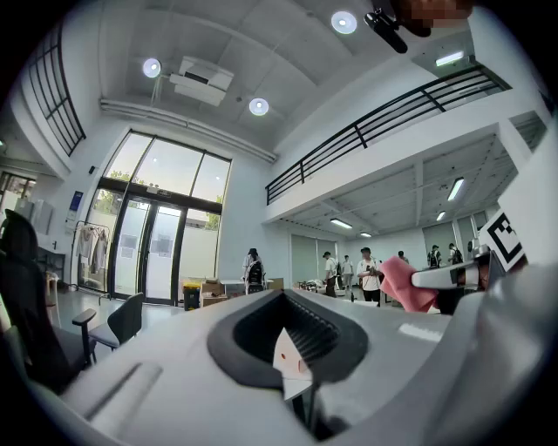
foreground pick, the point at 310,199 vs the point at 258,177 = point at 310,199
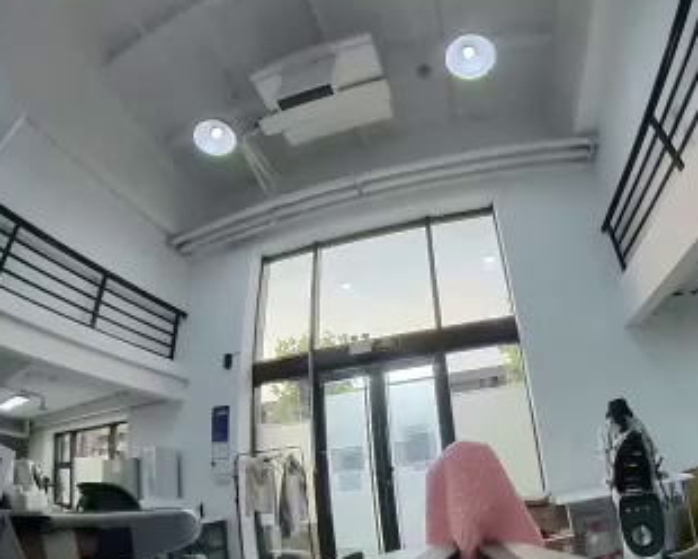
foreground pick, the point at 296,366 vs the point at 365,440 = point at 365,440
